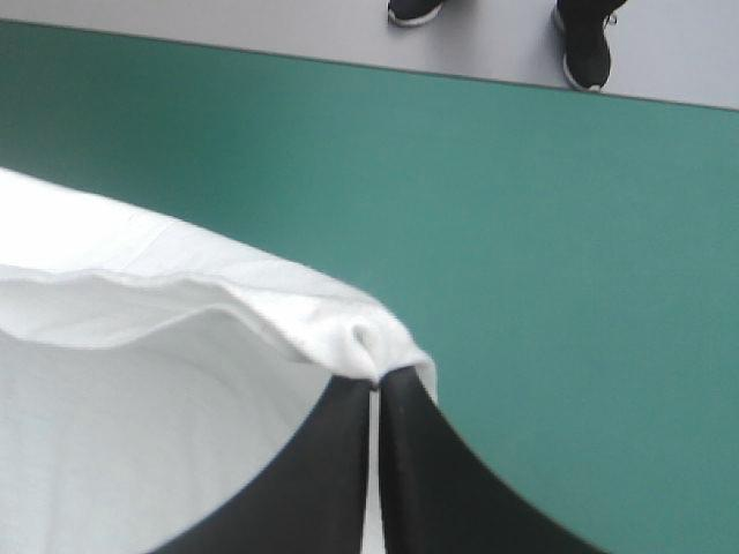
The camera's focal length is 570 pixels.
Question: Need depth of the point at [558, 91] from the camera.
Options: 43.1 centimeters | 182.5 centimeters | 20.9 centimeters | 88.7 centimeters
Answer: 43.1 centimeters

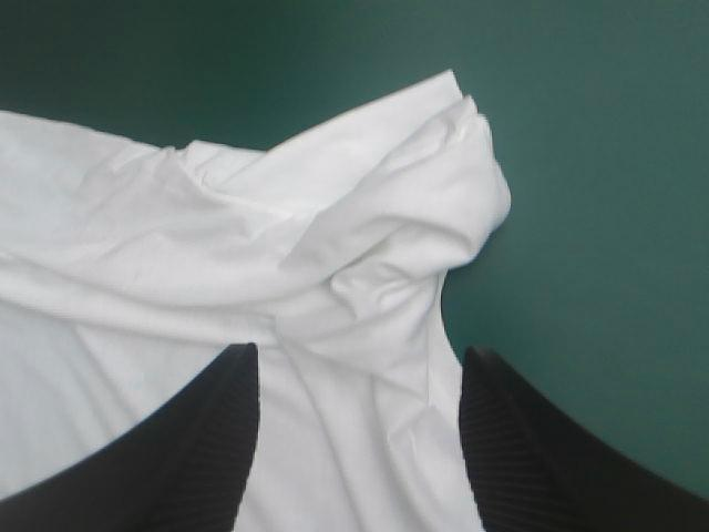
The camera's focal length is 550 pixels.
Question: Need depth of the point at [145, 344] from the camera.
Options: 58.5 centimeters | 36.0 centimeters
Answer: 36.0 centimeters

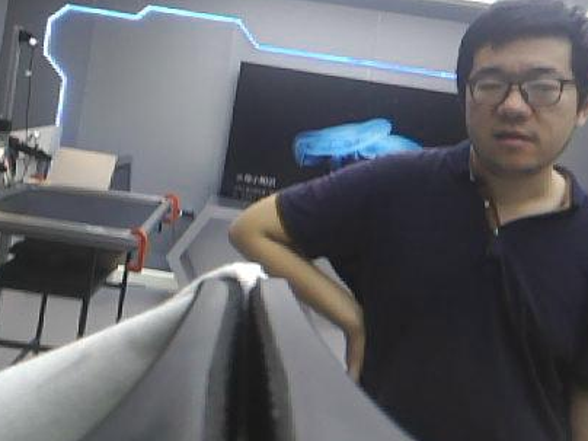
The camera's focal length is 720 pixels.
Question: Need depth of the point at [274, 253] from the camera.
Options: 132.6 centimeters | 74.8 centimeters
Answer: 132.6 centimeters

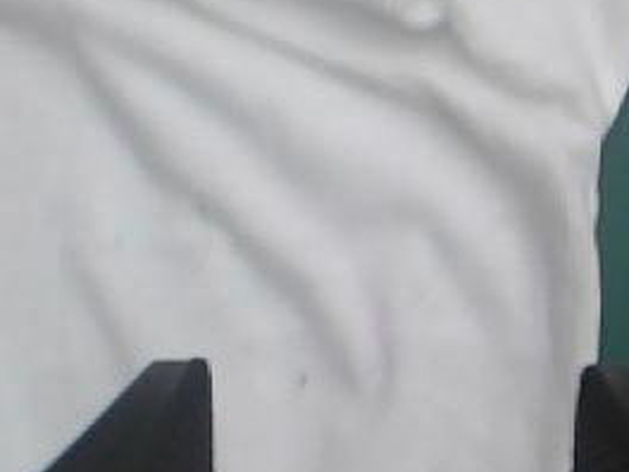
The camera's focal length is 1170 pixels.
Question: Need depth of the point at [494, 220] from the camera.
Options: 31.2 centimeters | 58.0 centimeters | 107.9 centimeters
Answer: 31.2 centimeters

